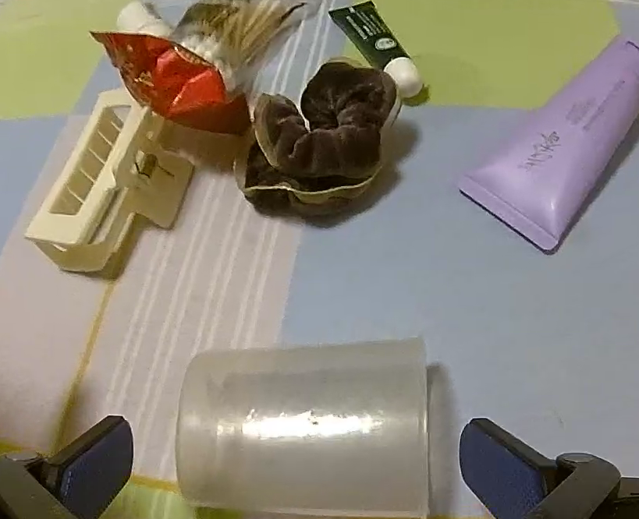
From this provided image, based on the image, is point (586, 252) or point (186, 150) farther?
point (186, 150)

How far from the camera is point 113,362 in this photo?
20.9 centimetres

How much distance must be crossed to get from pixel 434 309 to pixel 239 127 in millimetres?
108

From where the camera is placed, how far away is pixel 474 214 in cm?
21.8

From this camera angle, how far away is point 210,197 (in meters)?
0.242

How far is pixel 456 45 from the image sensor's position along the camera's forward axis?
0.271m

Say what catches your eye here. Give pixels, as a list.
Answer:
- clear plastic cup (306,433)

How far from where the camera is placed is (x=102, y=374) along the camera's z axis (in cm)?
20.7

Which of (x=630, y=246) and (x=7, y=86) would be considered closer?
(x=630, y=246)

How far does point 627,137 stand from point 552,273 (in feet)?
0.268

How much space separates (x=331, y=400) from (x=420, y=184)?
4.61 inches

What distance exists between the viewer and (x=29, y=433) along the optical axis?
0.648 ft

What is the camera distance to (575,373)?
0.180 metres

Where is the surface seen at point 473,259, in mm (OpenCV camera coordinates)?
(56, 0, 208)

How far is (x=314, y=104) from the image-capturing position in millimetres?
226

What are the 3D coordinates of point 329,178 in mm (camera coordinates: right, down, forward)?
(4, -30, 217)

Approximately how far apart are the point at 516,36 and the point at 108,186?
20.8 centimetres

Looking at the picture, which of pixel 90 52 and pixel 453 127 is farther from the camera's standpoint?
pixel 90 52
